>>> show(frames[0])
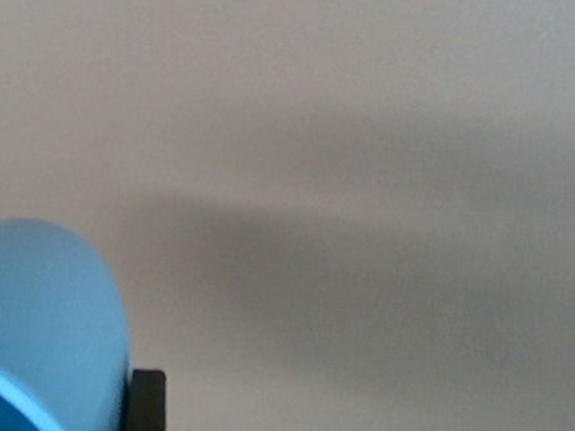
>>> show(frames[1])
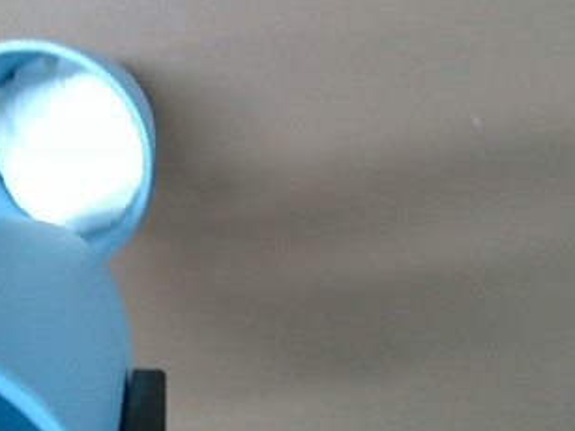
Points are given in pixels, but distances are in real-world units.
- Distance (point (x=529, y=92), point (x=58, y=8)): 21.5 cm
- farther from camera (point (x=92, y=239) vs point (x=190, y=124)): point (x=190, y=124)
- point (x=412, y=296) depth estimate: 36.0 cm
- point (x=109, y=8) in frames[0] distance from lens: 30.4 cm
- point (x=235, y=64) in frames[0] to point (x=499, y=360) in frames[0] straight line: 19.8 cm
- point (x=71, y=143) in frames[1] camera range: 29.1 cm
